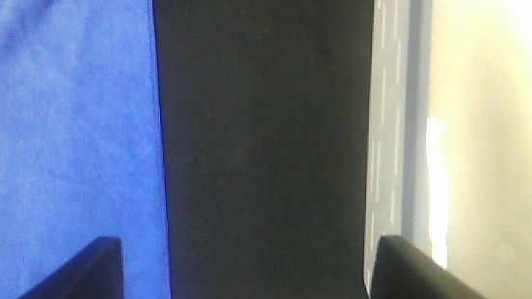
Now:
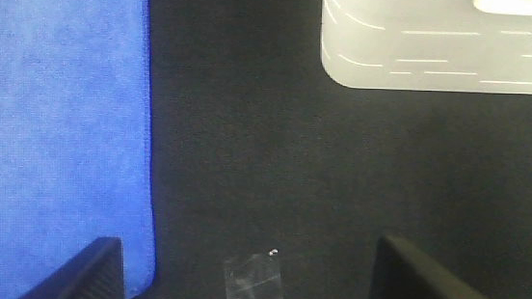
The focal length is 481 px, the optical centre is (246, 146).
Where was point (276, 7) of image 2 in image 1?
[318, 213]
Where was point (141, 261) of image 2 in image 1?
out of view
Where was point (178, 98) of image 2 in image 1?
out of view
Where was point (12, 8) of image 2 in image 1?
[12, 208]
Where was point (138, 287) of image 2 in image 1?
out of view
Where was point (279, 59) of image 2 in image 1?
[322, 282]
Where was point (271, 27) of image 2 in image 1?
[313, 240]
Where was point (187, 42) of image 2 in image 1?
[216, 257]
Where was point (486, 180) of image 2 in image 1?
out of view
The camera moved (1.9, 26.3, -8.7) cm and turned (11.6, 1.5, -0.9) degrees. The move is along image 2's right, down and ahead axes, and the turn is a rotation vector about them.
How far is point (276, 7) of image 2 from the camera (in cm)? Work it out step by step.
Match in image 1: (318, 213)
Lens distortion: small
Corrected for the turn = (318, 213) rotated by (-11.6, -1.5, 0.9) degrees = (307, 317)
Disparity in y = 317 − 7 = 310 px
Pixels from centre = 317 − 146 = 171 px
Depth = (focal length × move down − pixels from centre × move ahead) / disparity = (481 × 26.3 − 171 × (-8.7)) / 310 = (12650.3 − (-1487.7)) / 310 = 14138 / 310 = 45.6 cm
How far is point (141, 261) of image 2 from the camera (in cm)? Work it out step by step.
Match in image 1: out of view, so can't triangulate
Depth ≈ 40.0 cm
